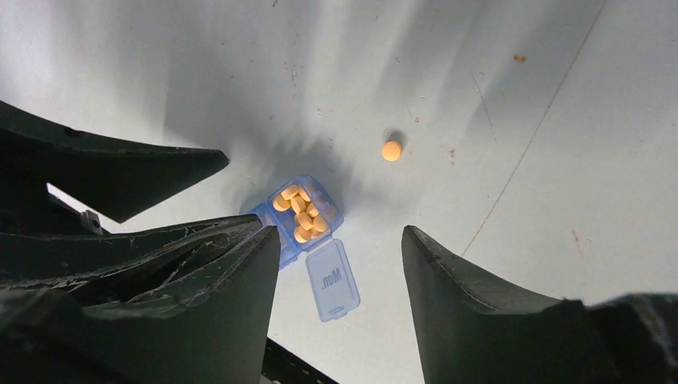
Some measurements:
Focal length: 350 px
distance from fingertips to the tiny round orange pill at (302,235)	6 cm
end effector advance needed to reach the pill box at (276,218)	4 cm
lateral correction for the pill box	left 4 cm
